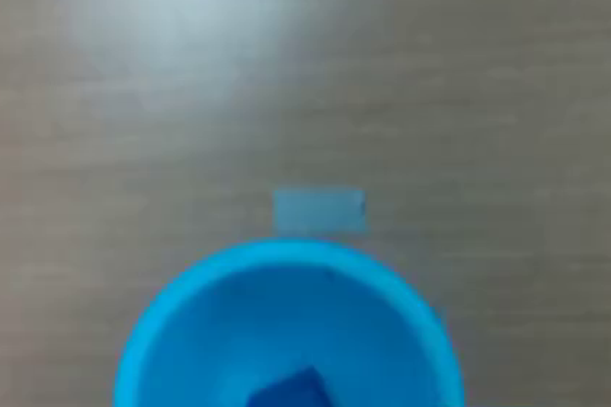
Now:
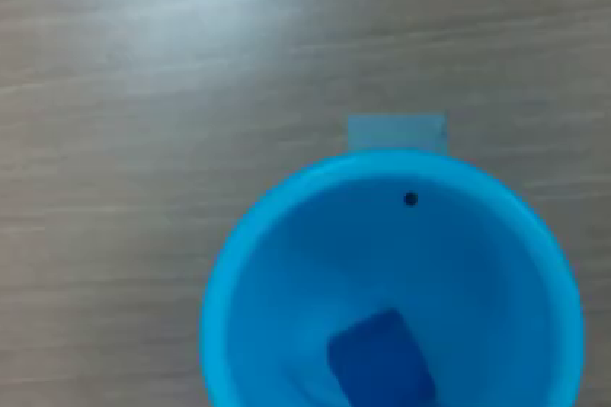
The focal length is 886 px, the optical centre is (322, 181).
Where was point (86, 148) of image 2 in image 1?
[31, 212]
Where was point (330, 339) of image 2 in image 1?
[250, 395]
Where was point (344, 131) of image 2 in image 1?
[270, 203]
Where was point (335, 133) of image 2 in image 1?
[262, 204]
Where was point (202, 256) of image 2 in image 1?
[136, 314]
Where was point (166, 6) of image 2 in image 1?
[110, 84]
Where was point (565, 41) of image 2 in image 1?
[472, 129]
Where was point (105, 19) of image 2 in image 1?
[53, 94]
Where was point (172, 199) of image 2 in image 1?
[110, 261]
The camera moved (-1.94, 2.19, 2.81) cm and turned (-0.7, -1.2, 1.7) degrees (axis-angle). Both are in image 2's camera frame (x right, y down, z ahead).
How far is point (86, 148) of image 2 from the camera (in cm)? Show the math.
Match in image 1: (31, 212)
Lens distortion: small
Corrected for the turn = (31, 212) rotated by (0.7, 1.2, -1.7) degrees = (52, 209)
Parallax in y = 209 - 148 = 61 px
Pixels from centre = 209 - 181 = 28 px
Depth = (focal length * move down - pixels from centre * move ahead) / parallax = (886 * 2.19 - 28 * 2.81) / 61 = (1940.34 - 78.68) / 61 = 1861.66 / 61 = 30.5 cm
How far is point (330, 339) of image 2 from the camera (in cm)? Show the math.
Match in image 1: (250, 395)
Lens distortion: small
Corrected for the turn = (250, 395) rotated by (0.7, 1.2, -1.7) degrees = (275, 385)
Parallax in x = 275 - 330 = -55 px
Pixels from centre = 275 - 322 = -47 px
Depth = (focal length * move right - pixels from centre * move ahead) / parallax = (886 * (-1.94) - (-47) * 2.81) / (-55) = (-1718.84 - (-132.07)) / (-55) = -1586.77 / (-55) = 28.9 cm
